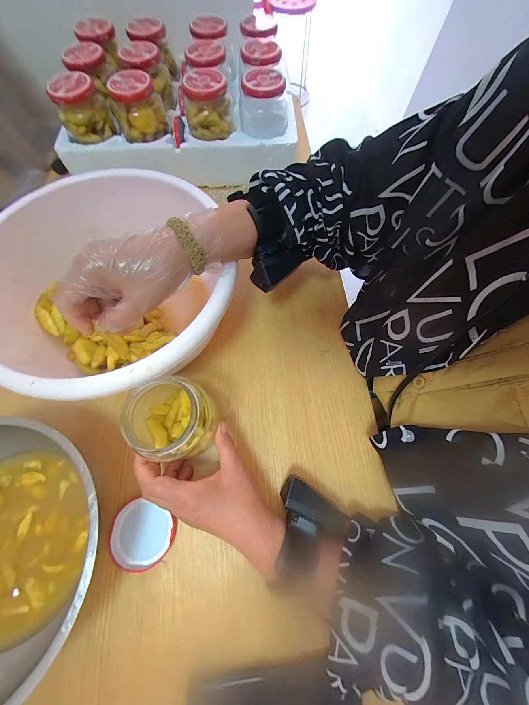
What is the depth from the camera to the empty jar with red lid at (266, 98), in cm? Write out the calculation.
Edges: (264, 67), (263, 139)
True size across the view ≈ 12.3 cm
Size in pixels = √((264 − 263)² + (139 − 67)²) = 72 px
Focal length ≈ 240 px
Distance = focal length × true size / size in pixels = 240 × 12.3 / 72 = 41.0 cm
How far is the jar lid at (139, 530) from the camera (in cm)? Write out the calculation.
Edges: (141, 498), (141, 571)
True size across the view ≈ 8.6 cm
Size in pixels = 571 − 498 = 73 px
Distance = focal length × true size / size in pixels = 240 × 8.6 / 73 = 28.3 cm
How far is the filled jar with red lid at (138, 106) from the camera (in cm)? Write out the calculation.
Edges: (122, 69), (151, 141)
True size across the view ≈ 13.0 cm
Size in pixels = √((151 − 122)² + (141 − 69)²) = 78 px
Distance = focal length × true size / size in pixels = 240 × 13.0 / 78 = 40.0 cm
